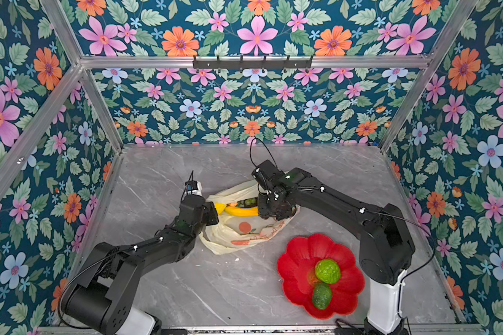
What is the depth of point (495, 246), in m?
0.746
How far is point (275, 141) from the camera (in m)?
1.254
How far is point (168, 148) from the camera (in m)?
1.232
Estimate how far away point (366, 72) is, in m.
0.999
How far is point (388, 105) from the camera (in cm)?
110.8
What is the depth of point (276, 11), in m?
0.838
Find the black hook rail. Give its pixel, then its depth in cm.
(288, 63), 93.5 cm
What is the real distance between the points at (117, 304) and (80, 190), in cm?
68.5
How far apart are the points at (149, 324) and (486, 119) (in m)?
1.022
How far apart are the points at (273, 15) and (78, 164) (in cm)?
82.5
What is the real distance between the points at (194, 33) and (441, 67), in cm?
82.5
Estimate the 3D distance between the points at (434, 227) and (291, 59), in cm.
76.3
